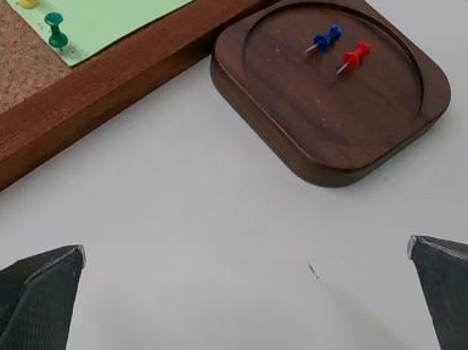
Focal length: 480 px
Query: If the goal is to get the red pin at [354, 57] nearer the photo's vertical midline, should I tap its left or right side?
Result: right
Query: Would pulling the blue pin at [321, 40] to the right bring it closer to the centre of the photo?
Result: no
